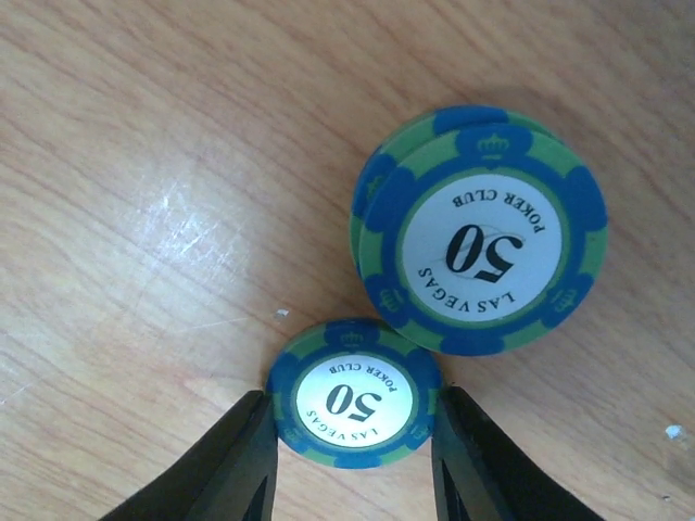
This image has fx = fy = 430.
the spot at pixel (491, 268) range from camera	0.070 m
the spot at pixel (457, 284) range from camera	0.071 m
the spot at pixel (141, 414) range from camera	0.101 m
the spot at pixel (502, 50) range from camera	0.069 m
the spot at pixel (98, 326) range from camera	0.092 m
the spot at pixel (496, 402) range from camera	0.096 m
